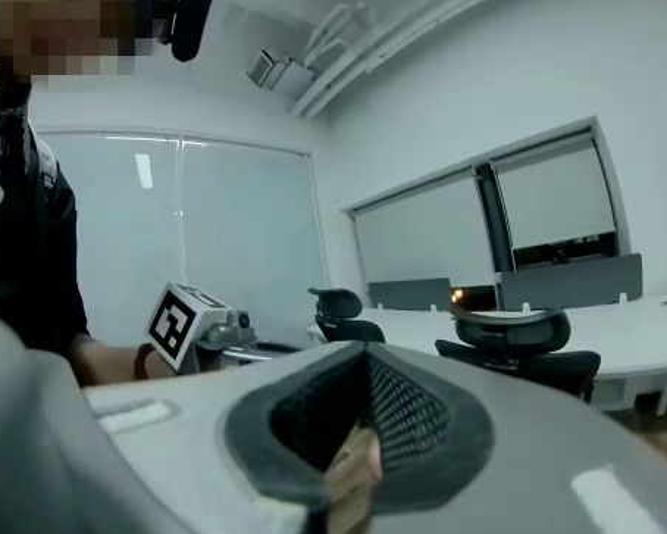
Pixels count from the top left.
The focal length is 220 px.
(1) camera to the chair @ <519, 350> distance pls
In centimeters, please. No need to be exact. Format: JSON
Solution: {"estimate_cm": 46}
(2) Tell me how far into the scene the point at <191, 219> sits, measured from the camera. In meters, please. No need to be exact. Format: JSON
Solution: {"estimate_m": 1.45}
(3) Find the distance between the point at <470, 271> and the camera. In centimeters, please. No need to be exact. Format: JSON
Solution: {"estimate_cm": 146}
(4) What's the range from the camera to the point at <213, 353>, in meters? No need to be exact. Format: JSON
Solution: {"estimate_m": 0.21}
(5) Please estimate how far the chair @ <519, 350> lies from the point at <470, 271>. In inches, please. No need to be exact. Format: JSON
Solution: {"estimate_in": 45}
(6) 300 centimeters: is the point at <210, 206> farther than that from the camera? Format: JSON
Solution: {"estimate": false}
